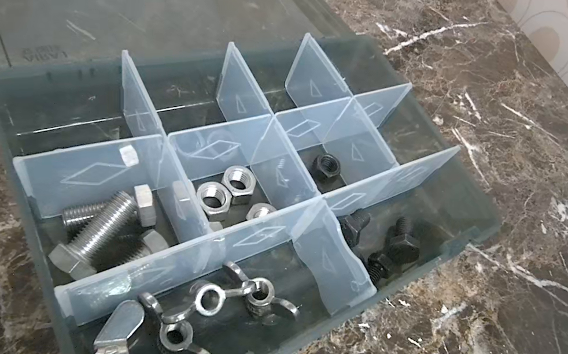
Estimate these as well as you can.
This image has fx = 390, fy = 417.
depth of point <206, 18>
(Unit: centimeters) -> 38.1 cm.
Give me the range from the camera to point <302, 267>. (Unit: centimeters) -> 26.7 cm.
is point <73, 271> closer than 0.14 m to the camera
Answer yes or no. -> No.
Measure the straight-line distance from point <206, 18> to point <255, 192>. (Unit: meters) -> 0.183 m.
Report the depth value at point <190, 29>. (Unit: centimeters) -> 36.3 cm.
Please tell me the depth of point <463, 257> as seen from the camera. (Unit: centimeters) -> 33.0 cm.
